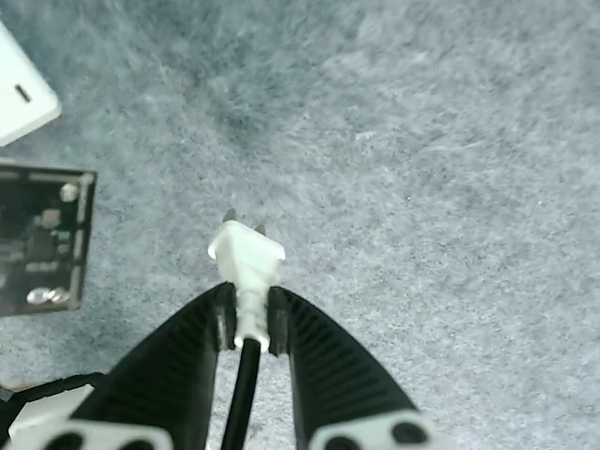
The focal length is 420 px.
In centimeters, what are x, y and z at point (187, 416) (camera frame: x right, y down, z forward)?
(-2.1, 3.8, 8.3)

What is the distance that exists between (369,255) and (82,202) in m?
0.14

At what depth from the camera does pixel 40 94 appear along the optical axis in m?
0.17

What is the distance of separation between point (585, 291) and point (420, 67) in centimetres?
13.8

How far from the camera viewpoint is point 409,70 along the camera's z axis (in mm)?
164

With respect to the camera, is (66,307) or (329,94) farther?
(66,307)

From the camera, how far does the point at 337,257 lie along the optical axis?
204 mm

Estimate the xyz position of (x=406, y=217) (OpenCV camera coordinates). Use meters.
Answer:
(0.051, -0.002, 0.192)

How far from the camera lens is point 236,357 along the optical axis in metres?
0.24

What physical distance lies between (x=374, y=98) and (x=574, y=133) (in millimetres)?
82

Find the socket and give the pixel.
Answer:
[21, 89]

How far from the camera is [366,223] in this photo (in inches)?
7.66

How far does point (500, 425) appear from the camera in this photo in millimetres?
253

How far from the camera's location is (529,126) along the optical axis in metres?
0.17

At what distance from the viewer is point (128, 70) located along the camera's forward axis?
0.17m

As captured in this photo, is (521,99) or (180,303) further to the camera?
(180,303)

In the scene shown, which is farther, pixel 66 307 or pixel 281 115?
pixel 66 307

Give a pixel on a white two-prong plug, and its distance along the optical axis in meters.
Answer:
(246, 251), 0.137 meters

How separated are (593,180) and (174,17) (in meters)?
0.18
